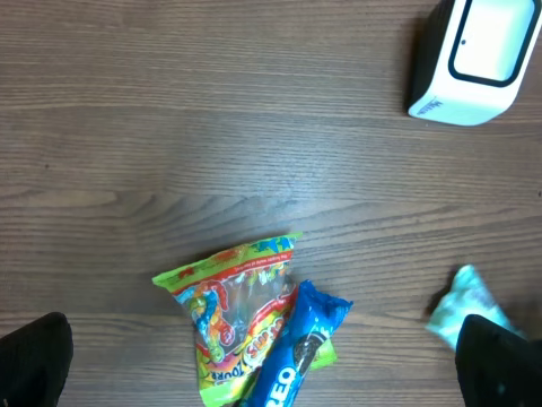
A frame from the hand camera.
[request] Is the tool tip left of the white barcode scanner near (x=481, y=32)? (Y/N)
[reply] Y
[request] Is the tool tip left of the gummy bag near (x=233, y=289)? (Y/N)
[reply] N
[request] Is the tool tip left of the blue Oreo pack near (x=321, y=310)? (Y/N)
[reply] Y
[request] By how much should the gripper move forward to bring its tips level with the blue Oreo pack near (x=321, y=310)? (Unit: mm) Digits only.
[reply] 193
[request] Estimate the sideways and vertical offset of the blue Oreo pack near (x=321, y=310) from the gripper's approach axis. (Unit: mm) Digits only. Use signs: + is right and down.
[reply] 58, 166
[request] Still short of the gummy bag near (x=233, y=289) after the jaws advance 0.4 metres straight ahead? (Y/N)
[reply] N
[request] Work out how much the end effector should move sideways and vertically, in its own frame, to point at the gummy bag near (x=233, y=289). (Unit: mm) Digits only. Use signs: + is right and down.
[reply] -23, 141
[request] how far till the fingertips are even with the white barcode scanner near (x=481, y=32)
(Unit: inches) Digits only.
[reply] 12.0
